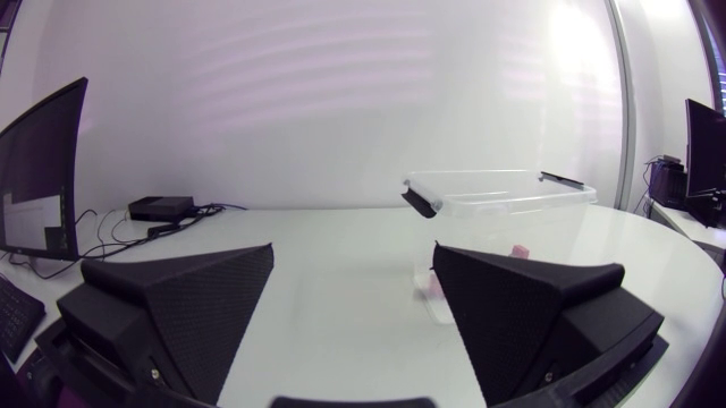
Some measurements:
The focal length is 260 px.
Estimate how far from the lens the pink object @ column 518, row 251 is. 263 mm
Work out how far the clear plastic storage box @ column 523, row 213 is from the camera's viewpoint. 239 mm
